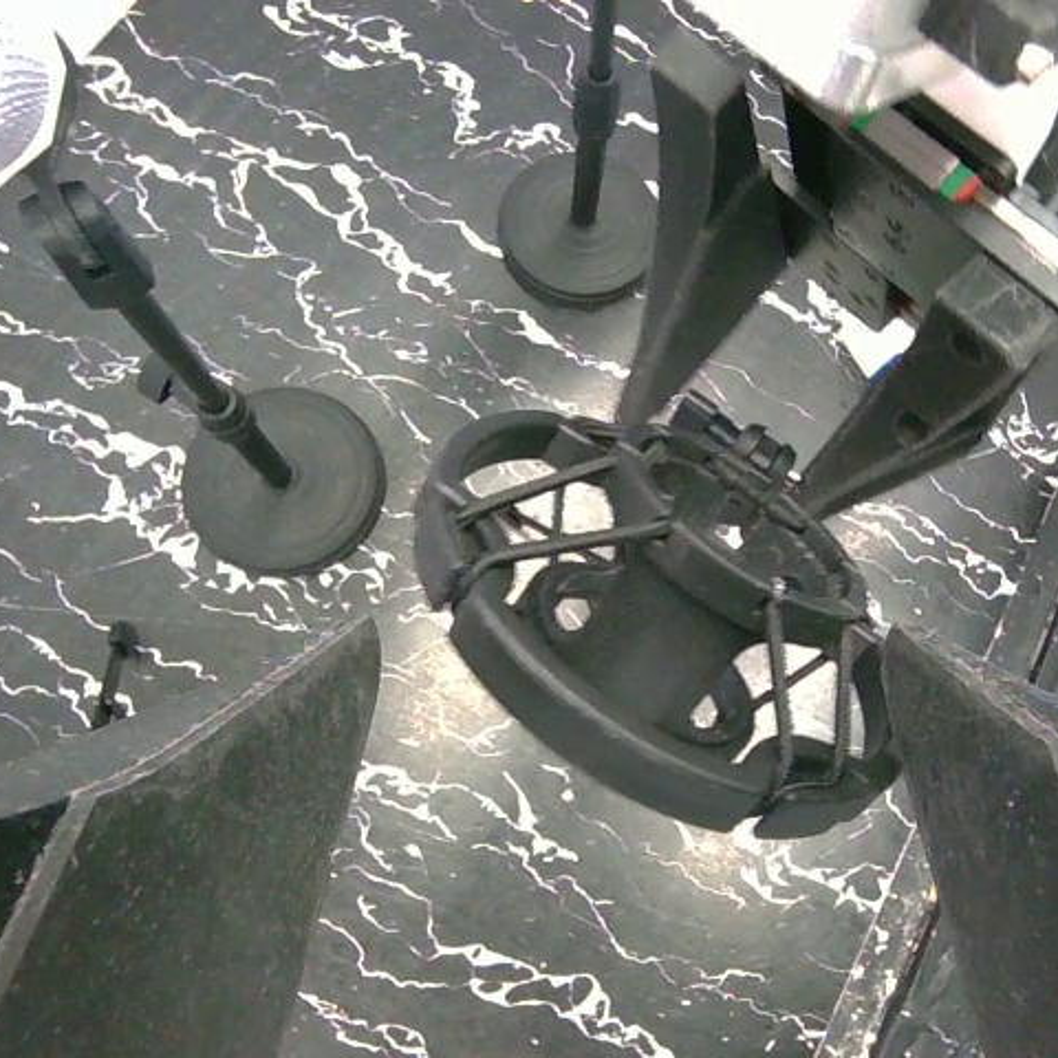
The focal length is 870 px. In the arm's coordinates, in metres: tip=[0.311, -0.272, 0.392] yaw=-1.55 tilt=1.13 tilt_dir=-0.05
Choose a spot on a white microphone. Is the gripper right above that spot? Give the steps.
White microphone: pixel (7, 60)
Going straight down, the gripper lands at: (544, 725)
Offset right in the picture: about -0.105 m
Offset up in the picture: about 0.089 m
Picture right, in the arm's axes = (cos(yaw), sin(yaw)) = (cos(-1.55), sin(-1.55)) = (0.021, -1.000)
Picture up, in the arm's axes = (-sin(yaw), cos(yaw)) = (1.000, 0.021)
Move = offset right * picture right + offset up * picture up = -0.105 * (0.021, -1.000) + 0.089 * (1.000, 0.021) = (0.087, 0.107) m
New position = tip + move = (0.311, -0.272) + (0.087, 0.107) = (0.398, -0.165) m
Distance to move = sqrt(0.087^2 + 0.107^2) = 0.138 m
Lined up (within 0.02 m)? 0.138 >= 0.02, so no
